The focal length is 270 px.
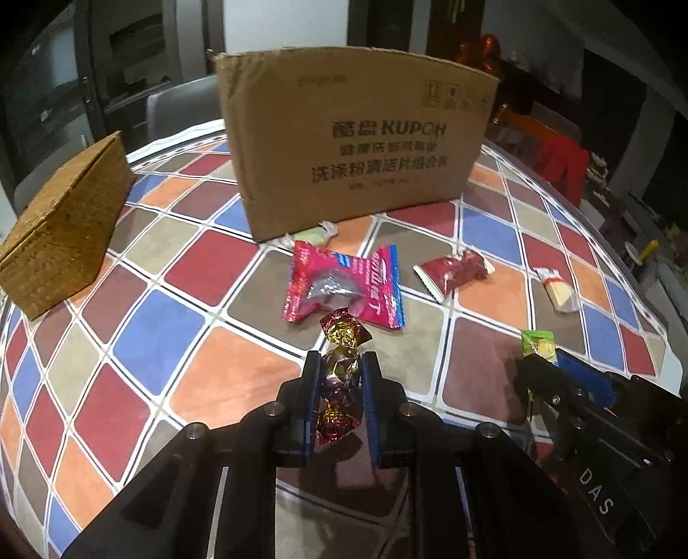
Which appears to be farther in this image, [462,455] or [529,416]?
[529,416]

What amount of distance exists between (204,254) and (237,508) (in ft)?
0.676

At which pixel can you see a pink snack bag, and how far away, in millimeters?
(344, 288), 157 millimeters

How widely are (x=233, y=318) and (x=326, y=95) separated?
0.520 feet

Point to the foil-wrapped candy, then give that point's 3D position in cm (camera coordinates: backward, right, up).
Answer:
(340,379), at (-10.3, 0.0, -3.5)

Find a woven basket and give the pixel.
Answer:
(65, 224)

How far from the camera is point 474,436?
6.5 cm

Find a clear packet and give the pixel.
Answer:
(557, 288)

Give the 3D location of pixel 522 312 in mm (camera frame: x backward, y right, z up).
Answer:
(-180, 149, -17)

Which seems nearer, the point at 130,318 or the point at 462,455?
the point at 462,455

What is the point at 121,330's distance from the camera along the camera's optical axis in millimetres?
155

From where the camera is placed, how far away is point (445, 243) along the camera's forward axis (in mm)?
222

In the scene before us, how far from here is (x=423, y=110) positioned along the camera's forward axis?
160 millimetres

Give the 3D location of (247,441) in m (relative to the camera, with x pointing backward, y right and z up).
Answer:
(-0.061, -0.025, -0.041)

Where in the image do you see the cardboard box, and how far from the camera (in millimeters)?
[357, 146], 171 millimeters

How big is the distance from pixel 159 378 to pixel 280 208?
0.150 m

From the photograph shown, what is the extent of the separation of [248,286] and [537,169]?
2.723ft

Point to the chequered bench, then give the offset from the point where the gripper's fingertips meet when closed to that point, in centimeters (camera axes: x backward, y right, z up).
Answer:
[194, 301], offset (-4.5, -10.9, 2.8)

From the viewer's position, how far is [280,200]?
0.183 m

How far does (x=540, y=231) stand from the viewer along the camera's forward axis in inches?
9.91

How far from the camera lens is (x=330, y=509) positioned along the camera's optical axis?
103 mm

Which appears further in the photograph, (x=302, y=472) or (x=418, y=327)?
(x=418, y=327)

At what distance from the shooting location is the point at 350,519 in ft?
0.326
